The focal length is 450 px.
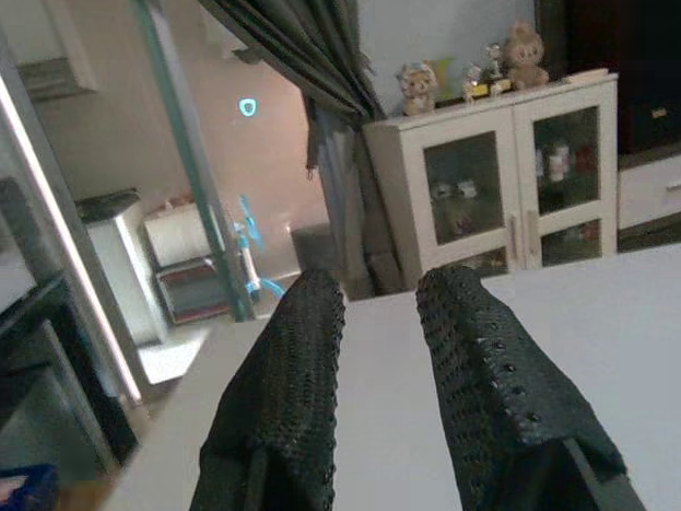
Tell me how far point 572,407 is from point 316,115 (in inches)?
52.89

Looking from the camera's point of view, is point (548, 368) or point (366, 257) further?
point (366, 257)

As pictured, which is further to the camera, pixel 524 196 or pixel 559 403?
pixel 524 196

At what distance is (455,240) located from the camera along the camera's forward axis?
1203 millimetres

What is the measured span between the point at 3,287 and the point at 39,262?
18.7cm

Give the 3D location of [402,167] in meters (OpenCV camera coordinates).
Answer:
(0.157, -0.220, 1.116)

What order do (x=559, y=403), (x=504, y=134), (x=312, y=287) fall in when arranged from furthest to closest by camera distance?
(x=504, y=134) > (x=312, y=287) > (x=559, y=403)

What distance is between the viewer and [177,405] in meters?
0.487

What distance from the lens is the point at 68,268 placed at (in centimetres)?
121.1

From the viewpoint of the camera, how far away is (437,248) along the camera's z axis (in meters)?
1.184

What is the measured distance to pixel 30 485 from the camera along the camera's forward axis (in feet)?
2.543

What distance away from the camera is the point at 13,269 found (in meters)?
0.909

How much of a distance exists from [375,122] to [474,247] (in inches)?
18.17

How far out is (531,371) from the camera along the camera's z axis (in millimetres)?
63

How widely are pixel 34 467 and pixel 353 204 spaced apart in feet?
3.176

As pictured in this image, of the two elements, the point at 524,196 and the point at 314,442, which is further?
the point at 524,196

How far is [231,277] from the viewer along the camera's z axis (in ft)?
4.516

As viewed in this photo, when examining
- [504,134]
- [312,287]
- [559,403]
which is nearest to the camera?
[559,403]

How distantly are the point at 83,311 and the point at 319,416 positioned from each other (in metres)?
1.384

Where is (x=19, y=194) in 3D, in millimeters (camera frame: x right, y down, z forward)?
(-740, -141, 1016)

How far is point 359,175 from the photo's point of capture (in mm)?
1341

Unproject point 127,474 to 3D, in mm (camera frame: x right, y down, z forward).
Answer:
(-193, 198, 400)

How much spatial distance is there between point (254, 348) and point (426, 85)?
128.8 cm
